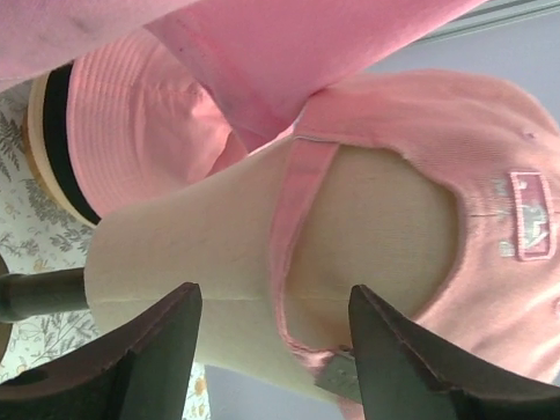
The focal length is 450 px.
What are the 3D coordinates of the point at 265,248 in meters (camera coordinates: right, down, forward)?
(-0.006, 0.015, 0.177)

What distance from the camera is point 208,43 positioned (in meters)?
0.173

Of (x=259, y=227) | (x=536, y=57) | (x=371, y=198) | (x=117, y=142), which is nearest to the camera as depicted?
(x=371, y=198)

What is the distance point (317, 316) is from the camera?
0.522ft

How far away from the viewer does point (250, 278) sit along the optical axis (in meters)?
0.181

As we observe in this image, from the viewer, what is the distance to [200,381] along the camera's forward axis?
29.22 inches

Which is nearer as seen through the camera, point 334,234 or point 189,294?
point 189,294

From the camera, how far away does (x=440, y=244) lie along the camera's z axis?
150mm

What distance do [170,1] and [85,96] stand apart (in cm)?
32.5

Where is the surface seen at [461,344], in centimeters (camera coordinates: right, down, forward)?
(6.2, 4.6, 15.1)

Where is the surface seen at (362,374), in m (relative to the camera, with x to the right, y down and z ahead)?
(0.023, 0.046, 0.123)

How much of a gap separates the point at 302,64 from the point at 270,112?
0.088ft

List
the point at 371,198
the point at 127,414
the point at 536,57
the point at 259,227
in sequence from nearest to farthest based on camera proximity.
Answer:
1. the point at 127,414
2. the point at 371,198
3. the point at 259,227
4. the point at 536,57

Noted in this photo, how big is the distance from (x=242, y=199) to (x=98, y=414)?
13.9 cm

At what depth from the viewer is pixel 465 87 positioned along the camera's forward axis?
182 mm

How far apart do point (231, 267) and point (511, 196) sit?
109 mm

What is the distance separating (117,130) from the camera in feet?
1.361

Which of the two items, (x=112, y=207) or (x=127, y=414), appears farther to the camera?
(x=112, y=207)

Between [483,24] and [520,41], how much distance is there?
0.208 feet

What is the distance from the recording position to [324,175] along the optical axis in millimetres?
167

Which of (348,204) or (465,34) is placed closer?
(348,204)

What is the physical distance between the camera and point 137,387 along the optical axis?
0.083 m
